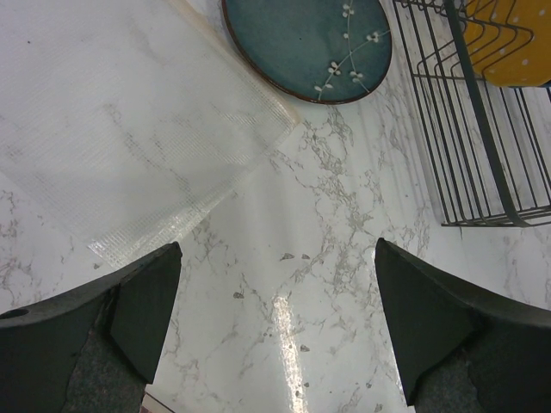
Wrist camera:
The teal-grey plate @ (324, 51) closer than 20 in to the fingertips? yes
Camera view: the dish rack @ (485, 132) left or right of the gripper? right
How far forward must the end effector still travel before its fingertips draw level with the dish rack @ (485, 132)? 6.8 in
